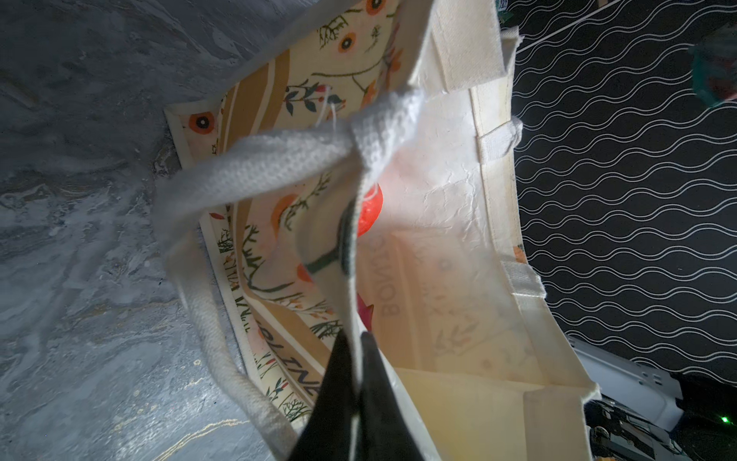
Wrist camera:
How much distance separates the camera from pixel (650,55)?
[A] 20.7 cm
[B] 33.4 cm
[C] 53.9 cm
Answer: C
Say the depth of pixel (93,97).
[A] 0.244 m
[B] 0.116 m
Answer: A
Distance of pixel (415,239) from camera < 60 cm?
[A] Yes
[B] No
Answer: A
